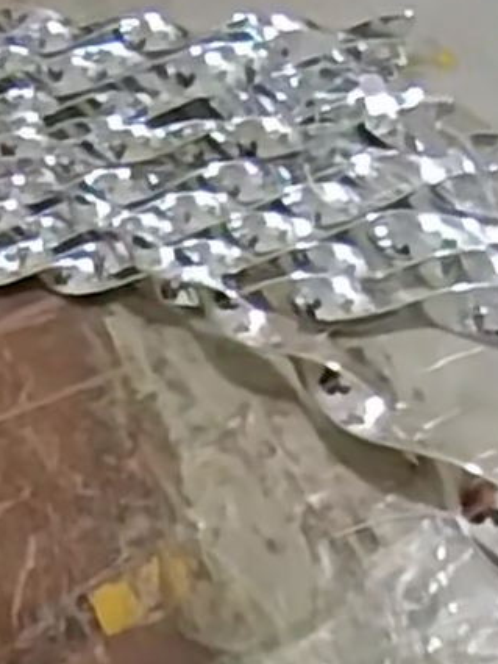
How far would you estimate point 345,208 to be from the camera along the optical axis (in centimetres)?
54.1

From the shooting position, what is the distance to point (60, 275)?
0.515m

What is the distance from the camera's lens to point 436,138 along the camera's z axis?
1.826 ft

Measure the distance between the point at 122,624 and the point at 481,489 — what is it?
0.463 feet

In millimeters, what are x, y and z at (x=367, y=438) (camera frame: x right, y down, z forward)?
(47, 41, 474)

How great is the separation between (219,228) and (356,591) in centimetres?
17.0

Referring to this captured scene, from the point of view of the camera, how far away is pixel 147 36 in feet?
1.955

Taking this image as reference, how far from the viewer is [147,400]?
494 millimetres

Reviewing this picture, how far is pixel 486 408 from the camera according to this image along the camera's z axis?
507mm

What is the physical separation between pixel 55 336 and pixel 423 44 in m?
0.257

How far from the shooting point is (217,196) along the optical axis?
0.541m

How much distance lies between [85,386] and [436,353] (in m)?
0.152

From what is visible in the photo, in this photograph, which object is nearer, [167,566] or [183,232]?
[167,566]

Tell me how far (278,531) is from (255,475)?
25 millimetres

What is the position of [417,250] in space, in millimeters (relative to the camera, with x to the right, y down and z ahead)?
(75, -37, 525)

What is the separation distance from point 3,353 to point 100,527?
89 mm

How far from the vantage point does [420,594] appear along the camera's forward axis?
45.5 cm

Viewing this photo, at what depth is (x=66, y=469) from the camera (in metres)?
0.477

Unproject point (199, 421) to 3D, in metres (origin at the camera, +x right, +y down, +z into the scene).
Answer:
(-0.021, 0.036, 0.491)
